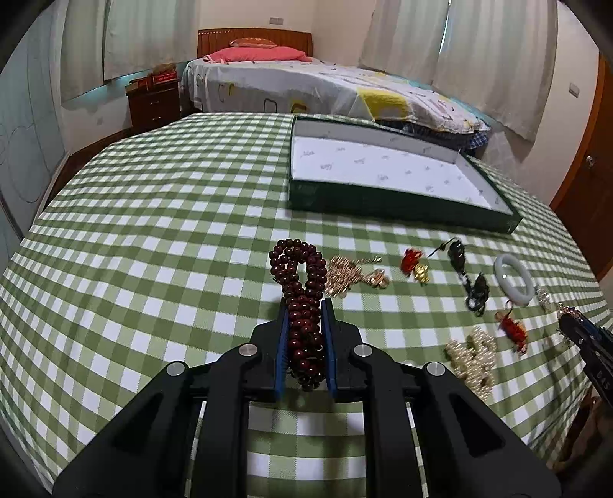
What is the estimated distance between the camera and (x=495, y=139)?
116.7cm

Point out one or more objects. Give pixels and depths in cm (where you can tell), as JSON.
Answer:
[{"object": "green checked tablecloth", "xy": [153, 215], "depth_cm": 20.2}, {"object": "pale jade bangle", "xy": [515, 278]}, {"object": "pearl bracelet", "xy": [472, 356]}, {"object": "dark green tray", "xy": [383, 203], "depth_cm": 22.0}, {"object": "gold chain", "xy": [347, 274]}, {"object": "black corded pendant", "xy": [458, 255], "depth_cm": 19.5}]

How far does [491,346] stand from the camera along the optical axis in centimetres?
13.3

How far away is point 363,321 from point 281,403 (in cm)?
7.7

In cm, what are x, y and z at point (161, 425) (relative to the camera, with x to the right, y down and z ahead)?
(-3.7, 4.6, 3.9)

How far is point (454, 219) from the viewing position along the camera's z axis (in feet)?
0.772

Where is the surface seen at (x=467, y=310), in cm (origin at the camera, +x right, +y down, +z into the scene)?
(13.9, 5.5, 16.5)

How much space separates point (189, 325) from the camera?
0.136m

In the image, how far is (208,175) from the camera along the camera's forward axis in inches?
10.17

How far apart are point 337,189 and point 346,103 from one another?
1.526 feet

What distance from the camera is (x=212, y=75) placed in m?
1.126

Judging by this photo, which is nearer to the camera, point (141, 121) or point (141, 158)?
point (141, 158)

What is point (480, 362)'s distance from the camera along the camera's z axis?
0.116 metres

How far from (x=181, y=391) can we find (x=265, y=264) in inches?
5.10

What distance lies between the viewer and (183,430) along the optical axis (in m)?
0.044

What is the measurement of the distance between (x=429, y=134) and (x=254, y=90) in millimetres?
742

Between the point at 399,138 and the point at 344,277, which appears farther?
the point at 399,138

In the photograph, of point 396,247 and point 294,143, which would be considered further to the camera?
point 294,143
